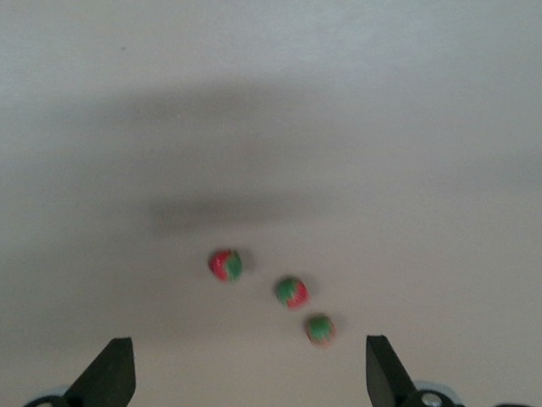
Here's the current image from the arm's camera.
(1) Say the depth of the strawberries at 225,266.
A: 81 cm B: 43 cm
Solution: B: 43 cm
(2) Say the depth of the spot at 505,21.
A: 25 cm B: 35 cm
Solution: B: 35 cm
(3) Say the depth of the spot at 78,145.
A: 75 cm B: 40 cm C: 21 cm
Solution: B: 40 cm
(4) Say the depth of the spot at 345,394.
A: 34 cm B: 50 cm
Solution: B: 50 cm
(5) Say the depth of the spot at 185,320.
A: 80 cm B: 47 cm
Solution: B: 47 cm
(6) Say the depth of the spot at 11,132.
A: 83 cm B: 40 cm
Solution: B: 40 cm
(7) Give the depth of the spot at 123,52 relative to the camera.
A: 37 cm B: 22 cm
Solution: A: 37 cm
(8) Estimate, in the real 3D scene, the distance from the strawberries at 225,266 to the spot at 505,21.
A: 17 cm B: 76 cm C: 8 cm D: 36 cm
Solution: D: 36 cm
